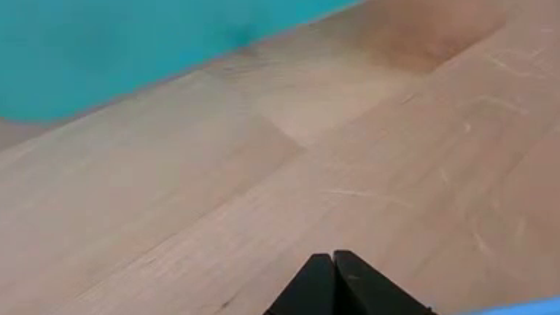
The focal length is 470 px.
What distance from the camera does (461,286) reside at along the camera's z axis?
0.149 meters

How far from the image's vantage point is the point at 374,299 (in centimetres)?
7.8

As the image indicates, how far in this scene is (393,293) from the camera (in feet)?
0.271

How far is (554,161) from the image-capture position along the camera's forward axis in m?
0.202

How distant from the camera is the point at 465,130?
8.13 inches

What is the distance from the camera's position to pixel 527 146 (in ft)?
0.676

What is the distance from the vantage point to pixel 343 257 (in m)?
0.101

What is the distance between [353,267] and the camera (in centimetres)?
9.4

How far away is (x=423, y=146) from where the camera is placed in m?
0.194
